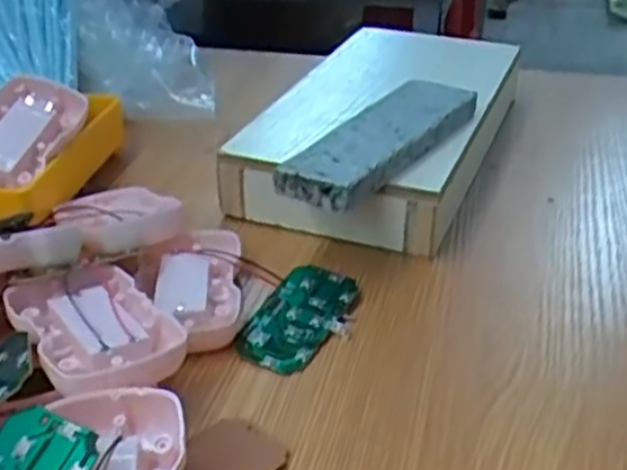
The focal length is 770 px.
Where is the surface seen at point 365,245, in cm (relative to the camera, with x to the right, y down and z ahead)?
(3.0, 0.6, 44.5)

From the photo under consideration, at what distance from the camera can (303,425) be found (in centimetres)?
31.8

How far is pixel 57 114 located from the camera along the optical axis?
473mm

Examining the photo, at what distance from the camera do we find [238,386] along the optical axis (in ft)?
1.13

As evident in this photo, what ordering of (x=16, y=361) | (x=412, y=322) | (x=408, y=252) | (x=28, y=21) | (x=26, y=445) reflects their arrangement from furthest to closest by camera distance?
(x=28, y=21) → (x=408, y=252) → (x=412, y=322) → (x=16, y=361) → (x=26, y=445)

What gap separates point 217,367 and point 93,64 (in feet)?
1.01

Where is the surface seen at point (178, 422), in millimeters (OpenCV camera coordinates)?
(-49, 68, 280)

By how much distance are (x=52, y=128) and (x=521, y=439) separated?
1.061ft

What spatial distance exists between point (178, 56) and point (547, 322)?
36.1 centimetres

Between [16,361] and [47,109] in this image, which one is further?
[47,109]

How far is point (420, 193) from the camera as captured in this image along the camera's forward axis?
41.3 cm

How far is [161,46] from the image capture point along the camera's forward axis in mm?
600

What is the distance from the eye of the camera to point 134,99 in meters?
0.56

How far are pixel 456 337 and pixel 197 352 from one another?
0.13 metres

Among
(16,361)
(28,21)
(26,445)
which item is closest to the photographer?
(26,445)

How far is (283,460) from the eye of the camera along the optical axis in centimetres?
30.2

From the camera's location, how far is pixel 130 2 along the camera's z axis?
63.0 cm

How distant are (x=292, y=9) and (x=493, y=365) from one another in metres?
0.95

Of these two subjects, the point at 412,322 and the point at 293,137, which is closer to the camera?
the point at 412,322

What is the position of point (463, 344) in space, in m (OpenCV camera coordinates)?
(0.073, 0.054, 0.376)

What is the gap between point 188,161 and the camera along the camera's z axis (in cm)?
55.5

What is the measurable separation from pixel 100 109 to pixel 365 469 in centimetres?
33.8

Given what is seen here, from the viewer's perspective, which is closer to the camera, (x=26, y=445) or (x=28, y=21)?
(x=26, y=445)
